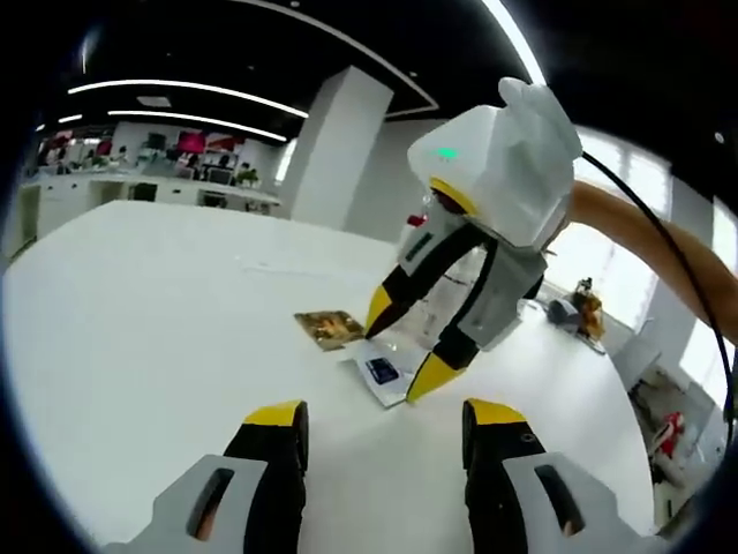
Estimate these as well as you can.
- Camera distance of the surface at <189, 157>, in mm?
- ~2805 millimetres.
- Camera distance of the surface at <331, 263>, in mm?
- ~488 millimetres.
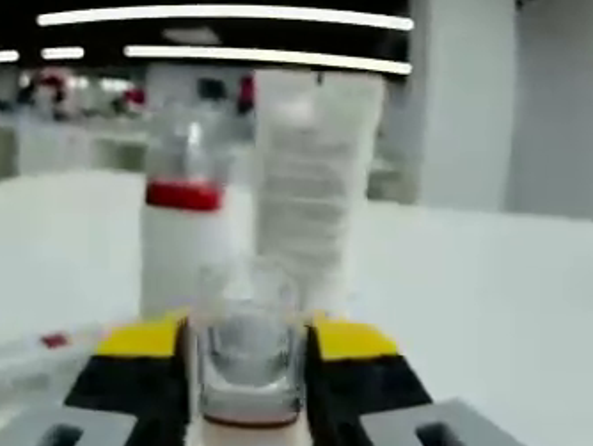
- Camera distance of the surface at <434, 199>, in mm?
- ~2590 millimetres.
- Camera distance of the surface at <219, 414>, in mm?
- ~97 millimetres.
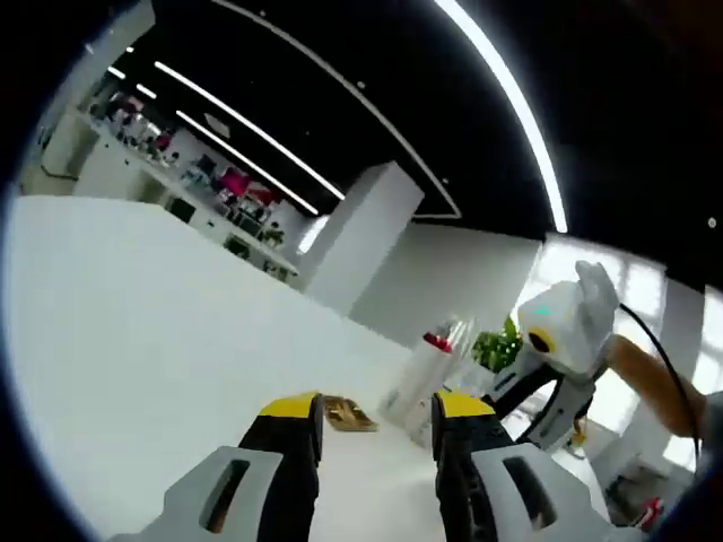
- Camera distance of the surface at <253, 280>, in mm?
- ~619 millimetres.
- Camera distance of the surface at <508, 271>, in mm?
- ~2514 millimetres.
